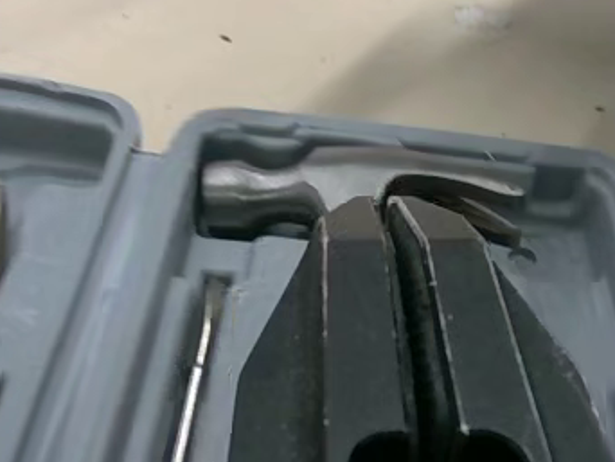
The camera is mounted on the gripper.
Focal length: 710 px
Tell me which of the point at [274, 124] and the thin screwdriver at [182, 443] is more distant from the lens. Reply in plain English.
Between the point at [274, 124] and the thin screwdriver at [182, 443], the greater distance from the camera belongs to the point at [274, 124].
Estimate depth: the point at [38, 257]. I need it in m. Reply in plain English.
The camera is separated from the point at [38, 257] by 0.149 metres.
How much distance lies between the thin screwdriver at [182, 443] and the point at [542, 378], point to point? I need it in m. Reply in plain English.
A string stretched from the thin screwdriver at [182, 443] to the point at [542, 378] would measure 0.083 metres.
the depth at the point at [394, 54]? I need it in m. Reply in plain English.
The distance from the camera to the point at [394, 54] is 0.273 metres.
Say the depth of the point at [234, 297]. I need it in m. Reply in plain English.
The point at [234, 297] sits 0.154 metres from the camera.
